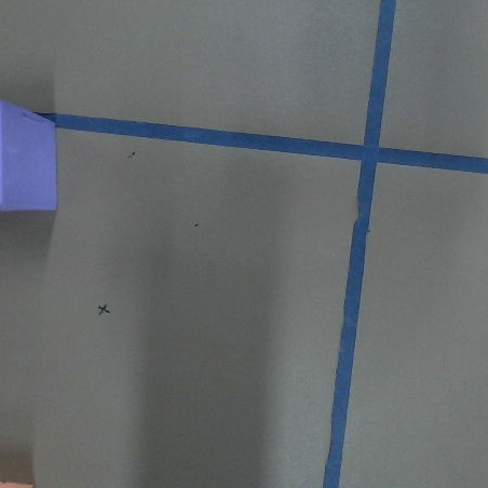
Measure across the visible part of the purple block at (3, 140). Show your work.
Physical size ~ 6.2 cm
Edge pixels: (3, 102), (3, 211)
Size in the image = 211 - 102 = 109 px
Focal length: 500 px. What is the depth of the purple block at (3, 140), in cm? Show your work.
Depth = focal length * physical size / size in the image = 500 * 6.2 / 109 = 28.4 cm
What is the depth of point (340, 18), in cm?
33.3
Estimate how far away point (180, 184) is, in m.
0.336
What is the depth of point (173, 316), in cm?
33.5
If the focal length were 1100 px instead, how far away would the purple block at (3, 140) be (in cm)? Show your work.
Depth = focal length * physical size / size in the image = 1100 * 6.2 / 109 = 62.6 cm
